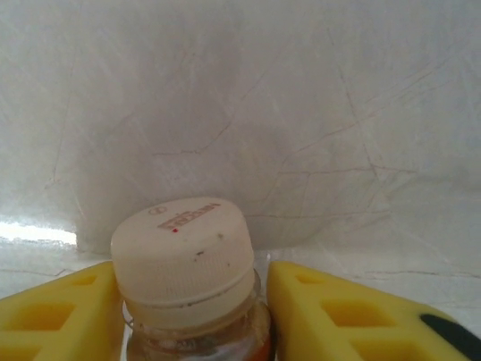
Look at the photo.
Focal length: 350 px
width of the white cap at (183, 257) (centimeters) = 3
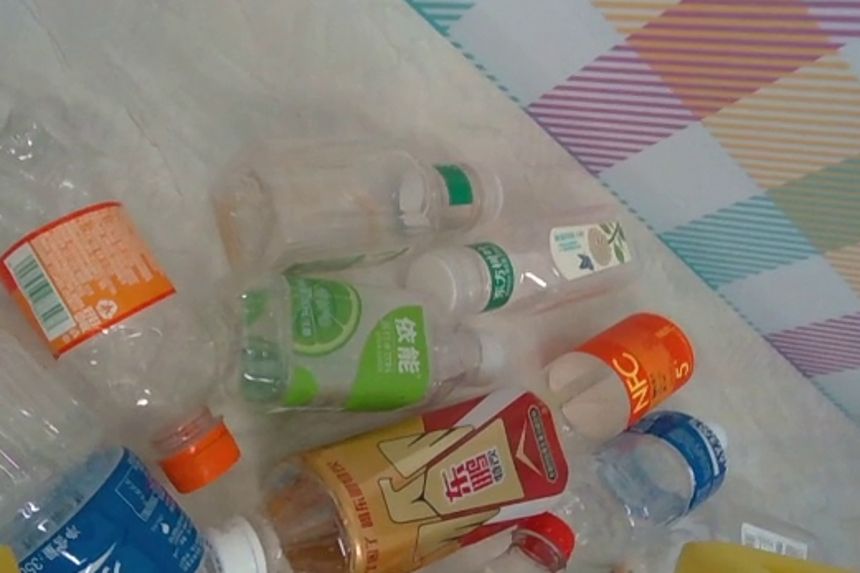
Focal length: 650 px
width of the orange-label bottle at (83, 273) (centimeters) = 5
